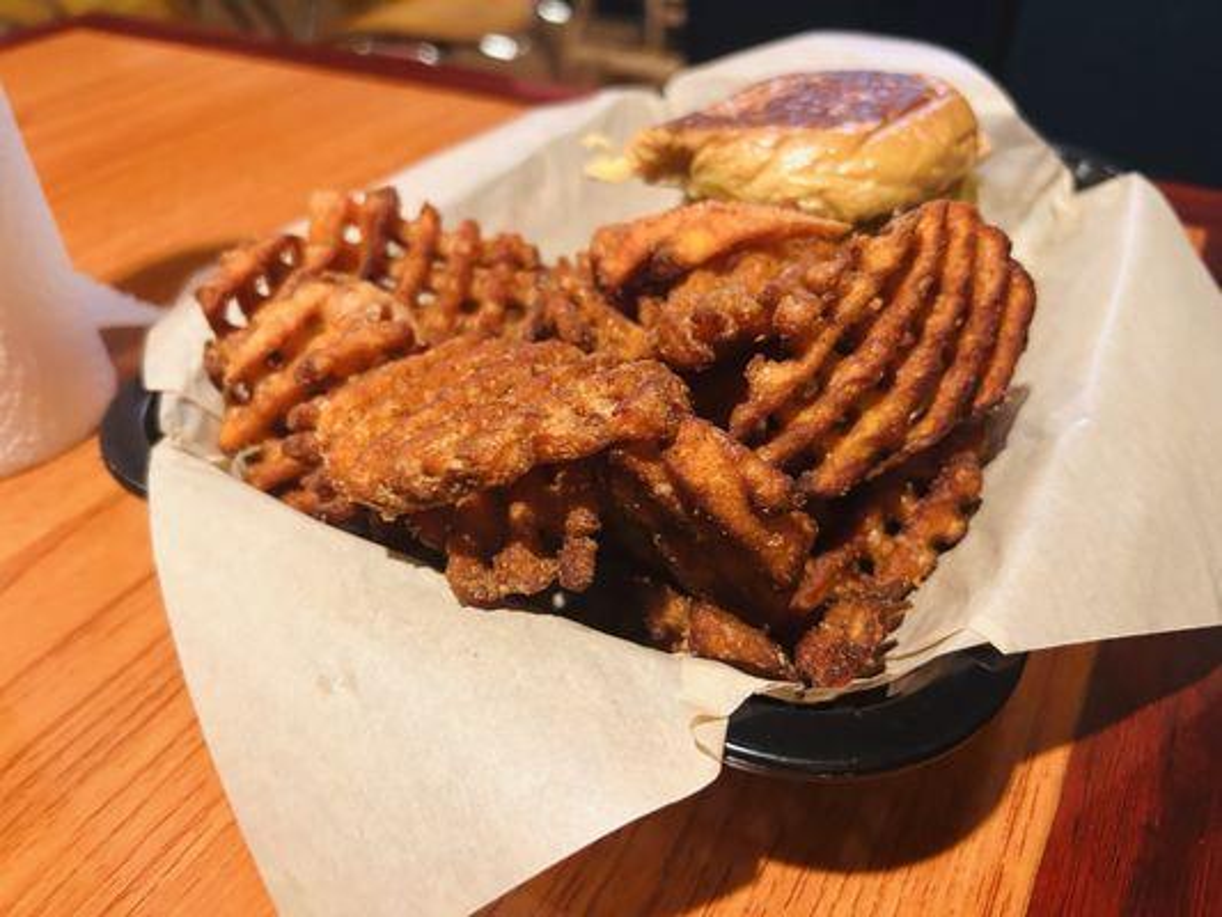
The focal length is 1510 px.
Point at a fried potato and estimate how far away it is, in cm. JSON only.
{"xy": [480, 420], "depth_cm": 24.4}
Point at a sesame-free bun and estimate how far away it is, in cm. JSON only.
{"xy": [819, 145], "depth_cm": 32.2}
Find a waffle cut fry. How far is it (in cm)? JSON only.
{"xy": [888, 349], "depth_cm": 26.0}
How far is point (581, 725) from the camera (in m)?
0.238
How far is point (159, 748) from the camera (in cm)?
27.3
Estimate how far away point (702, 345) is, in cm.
25.5
